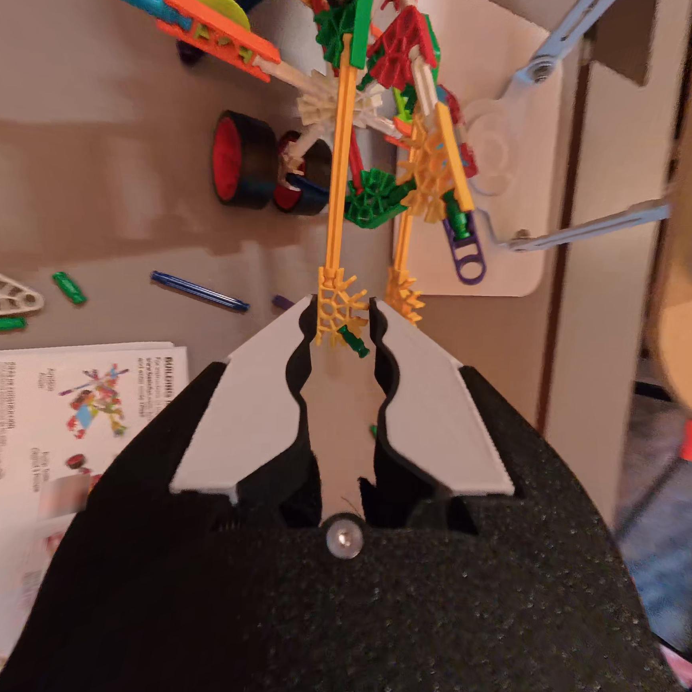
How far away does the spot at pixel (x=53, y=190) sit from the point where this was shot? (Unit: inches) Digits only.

6

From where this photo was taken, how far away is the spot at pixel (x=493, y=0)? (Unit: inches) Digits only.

10

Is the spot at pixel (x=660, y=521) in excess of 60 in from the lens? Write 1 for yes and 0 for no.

1

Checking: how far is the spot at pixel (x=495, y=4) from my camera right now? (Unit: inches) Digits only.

9

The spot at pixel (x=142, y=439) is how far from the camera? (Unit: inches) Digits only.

3

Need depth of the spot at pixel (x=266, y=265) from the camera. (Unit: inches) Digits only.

8

